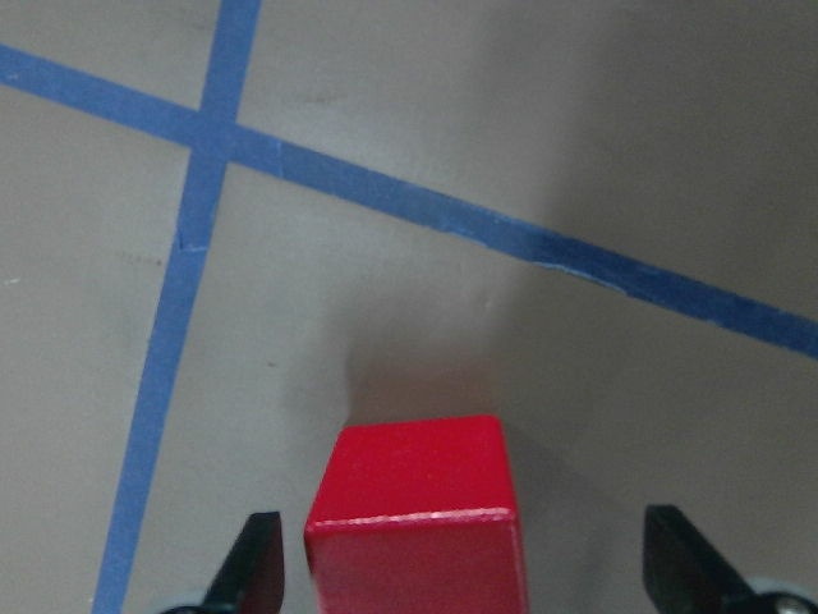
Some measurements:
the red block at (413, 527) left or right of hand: left
